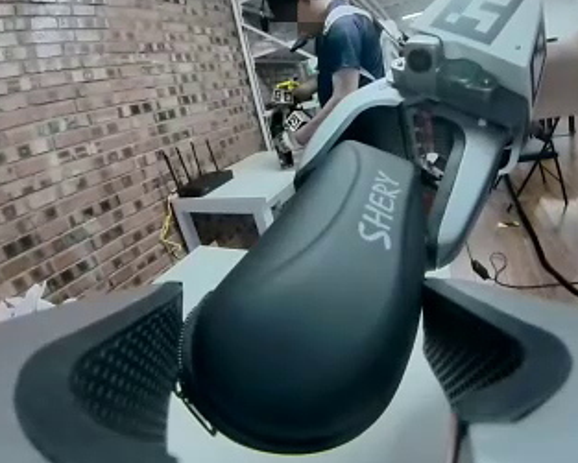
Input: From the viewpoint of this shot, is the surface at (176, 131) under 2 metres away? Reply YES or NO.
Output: YES
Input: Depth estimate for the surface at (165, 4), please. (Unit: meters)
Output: The depth is 1.10 metres.
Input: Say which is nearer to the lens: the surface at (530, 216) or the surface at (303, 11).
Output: I'd say the surface at (303, 11).
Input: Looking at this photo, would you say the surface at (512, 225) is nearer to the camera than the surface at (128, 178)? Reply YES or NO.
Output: NO
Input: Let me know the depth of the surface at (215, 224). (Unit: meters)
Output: About 1.59 metres from the camera.
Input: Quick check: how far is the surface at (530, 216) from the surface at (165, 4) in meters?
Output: approx 2.62 metres
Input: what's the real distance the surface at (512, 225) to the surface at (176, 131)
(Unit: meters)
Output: They're about 2.10 metres apart.
